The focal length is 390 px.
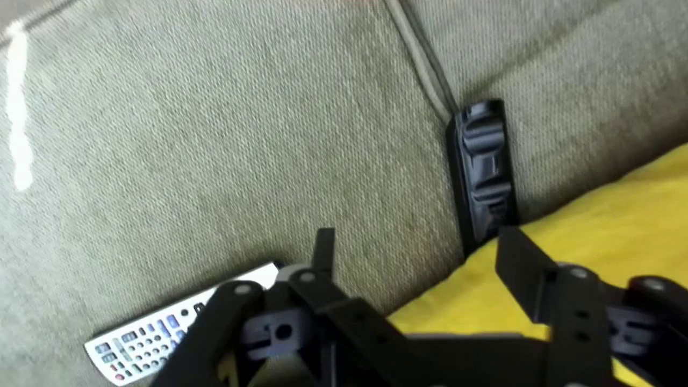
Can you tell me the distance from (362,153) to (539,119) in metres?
0.13

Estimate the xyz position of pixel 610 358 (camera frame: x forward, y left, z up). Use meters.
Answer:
(0.080, -0.054, -0.033)

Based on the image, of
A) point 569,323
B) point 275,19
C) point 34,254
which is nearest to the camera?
point 569,323

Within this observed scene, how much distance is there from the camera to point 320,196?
1.022ft

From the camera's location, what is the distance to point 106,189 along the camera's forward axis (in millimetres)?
304

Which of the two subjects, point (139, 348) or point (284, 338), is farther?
point (139, 348)

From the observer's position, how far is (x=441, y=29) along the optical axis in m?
0.29

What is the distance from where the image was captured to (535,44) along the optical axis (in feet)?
0.93

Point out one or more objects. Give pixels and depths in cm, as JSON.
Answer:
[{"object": "silver remote", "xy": [145, 341], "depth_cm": 33.3}, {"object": "black remote", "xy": [484, 171], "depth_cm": 29.1}, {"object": "yellow cushion", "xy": [618, 226], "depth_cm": 25.2}]

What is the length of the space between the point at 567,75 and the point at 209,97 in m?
0.26

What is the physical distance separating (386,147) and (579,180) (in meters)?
0.15

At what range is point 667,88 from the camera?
11.17 inches

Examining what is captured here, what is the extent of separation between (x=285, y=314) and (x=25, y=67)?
0.31 meters

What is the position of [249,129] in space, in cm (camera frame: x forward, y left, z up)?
(29.7, 7.3, 5.1)

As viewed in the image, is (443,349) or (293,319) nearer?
(443,349)

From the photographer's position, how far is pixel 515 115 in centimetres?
29.8

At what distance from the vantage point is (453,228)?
322 mm

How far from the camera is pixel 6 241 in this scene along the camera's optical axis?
1.036ft
